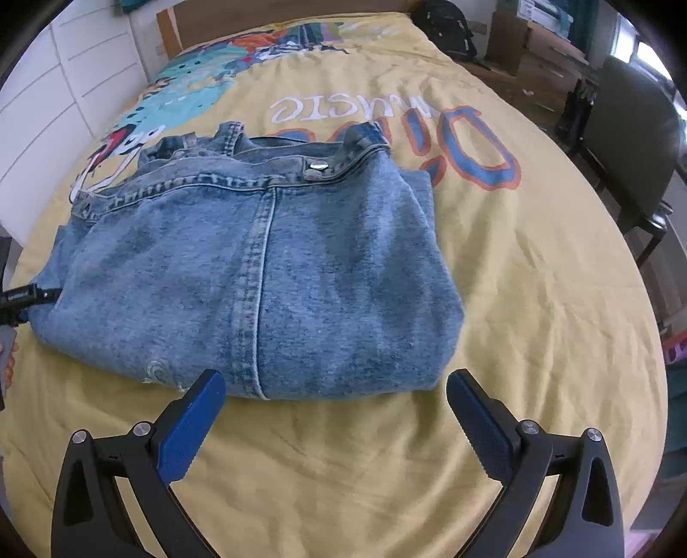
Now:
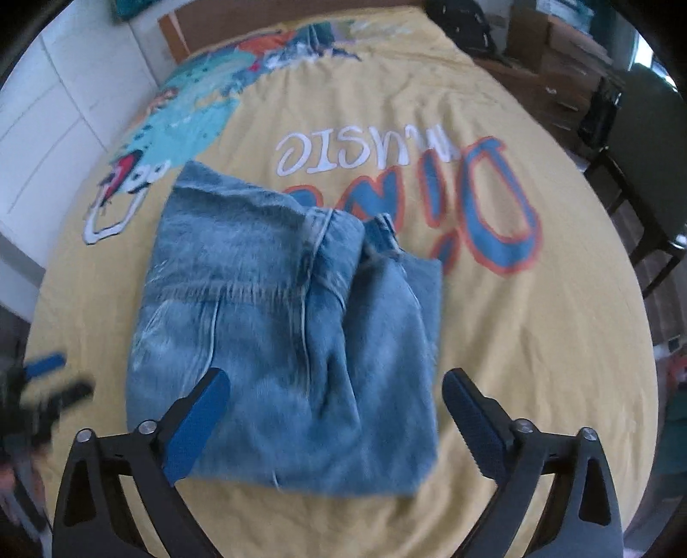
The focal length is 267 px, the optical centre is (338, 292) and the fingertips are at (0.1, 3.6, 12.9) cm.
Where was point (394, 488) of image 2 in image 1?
[415, 381]
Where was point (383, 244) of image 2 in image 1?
[375, 139]
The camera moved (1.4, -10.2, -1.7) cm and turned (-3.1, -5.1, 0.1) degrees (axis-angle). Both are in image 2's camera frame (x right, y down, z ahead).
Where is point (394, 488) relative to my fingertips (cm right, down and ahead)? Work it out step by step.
In image 1: (415, 381)
Lens distortion: too large to triangulate
Estimated depth ≈ 15.5 cm
Right of the camera ≈ 4.2 cm
Down from the camera ≈ 14.6 cm
Offset = (right, down, depth) − fingertips = (4.2, 14.6, 15.5) − (0.1, 3.6, 12.9) = (4.1, 11.0, 2.6) cm
Is that point where the fingertips would close? no
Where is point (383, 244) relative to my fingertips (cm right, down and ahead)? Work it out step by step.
In image 1: (375, 139)
Lens distortion: too large to triangulate
Estimated depth ≈ 20.5 cm
Right of the camera = (x − centre x) × depth / focal length = (383 − 338) × 20.5 / 267 = 3.5 cm
Down from the camera = (y − centre y) × depth / focal length = (244 − 292) × 20.5 / 267 = -3.7 cm
Offset = (right, down, depth) − fingertips = (3.5, -3.7, 20.5) − (0.1, 3.6, 12.9) = (3.4, -7.3, 7.6) cm
Is that point where the fingertips would close? no
